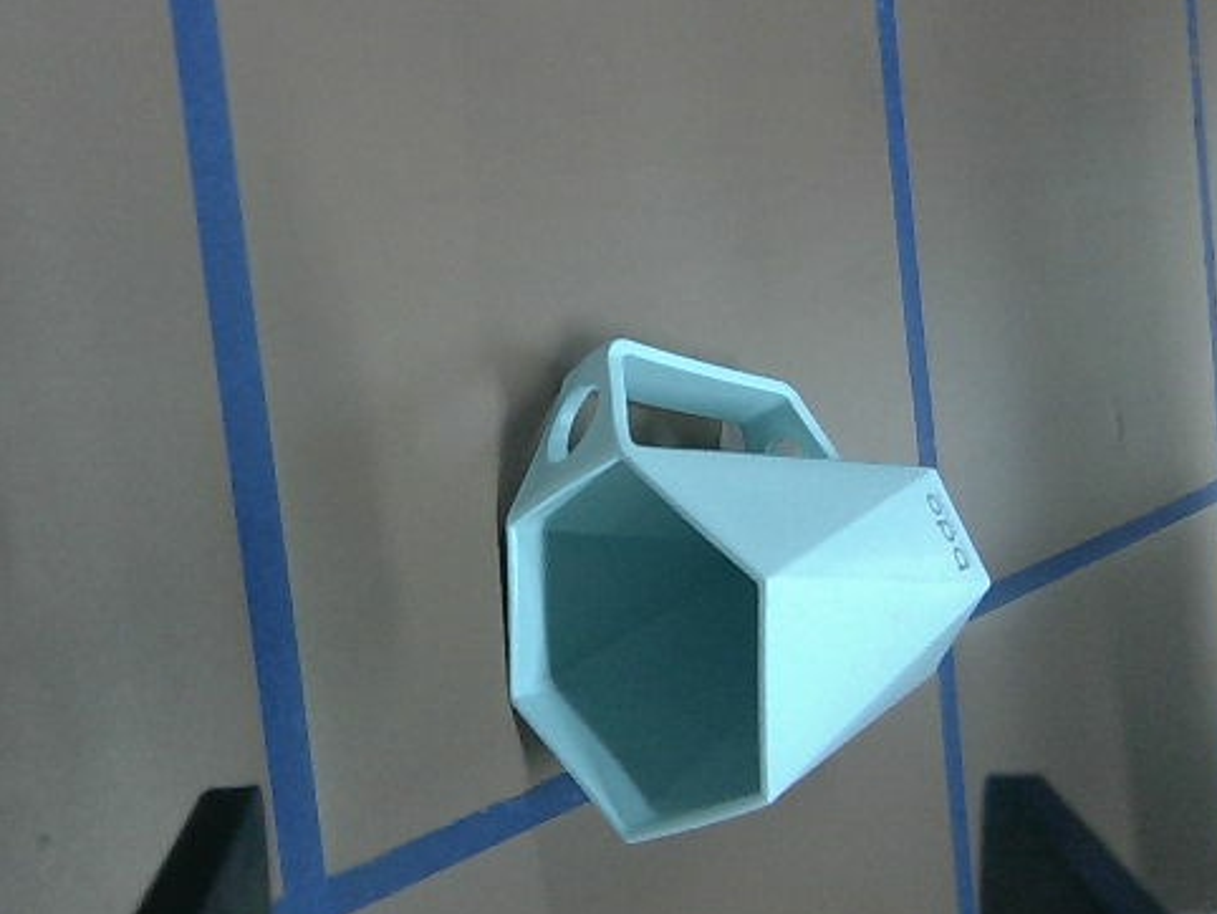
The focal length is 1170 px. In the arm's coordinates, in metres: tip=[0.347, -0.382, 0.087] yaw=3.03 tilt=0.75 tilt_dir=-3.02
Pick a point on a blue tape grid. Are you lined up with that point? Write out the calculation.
Blue tape grid: at (314, 900)
Spot straight below the gripper: (240, 689)
Gap right in the image ≈ 0.017 m
Gap up in the image ≈ -0.047 m
Image right, in the arm's axes = (cos(yaw), sin(yaw)) = (cos(3.03), sin(3.03)) = (-0.994, 0.111)
Image up, in the arm's axes = (-sin(yaw), cos(yaw)) = (-0.111, -0.994)
Move = gap right × image right + gap up × image up = 0.017 × (-0.994, 0.111) + (-0.047) × (-0.111, -0.994) = (-0.012, 0.049) m
New position = tip + move = (0.347, -0.382) + (-0.012, 0.049) = (0.335, -0.333) m
Distance to move = √((-0.012)² + 0.049²) = 0.050 m
Lined up (within 0.02 m)? 0.050 ≥ 0.02, so no
